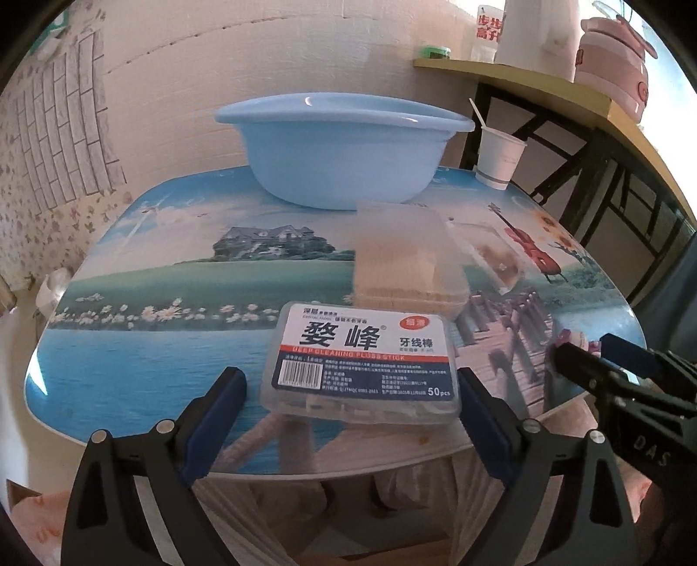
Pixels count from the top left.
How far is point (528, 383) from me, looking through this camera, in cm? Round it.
Around 12 cm.

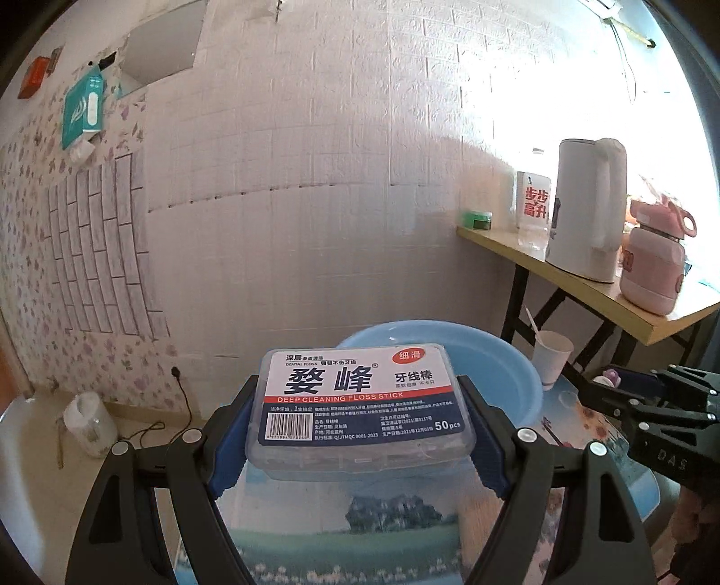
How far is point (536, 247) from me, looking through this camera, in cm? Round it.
Around 48 cm.

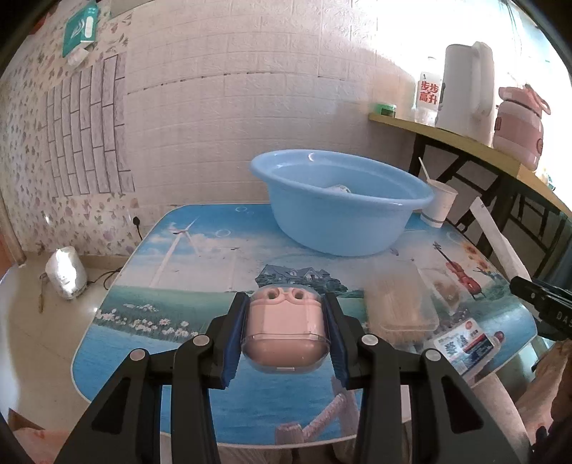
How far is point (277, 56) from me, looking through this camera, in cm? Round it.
Around 51 cm.

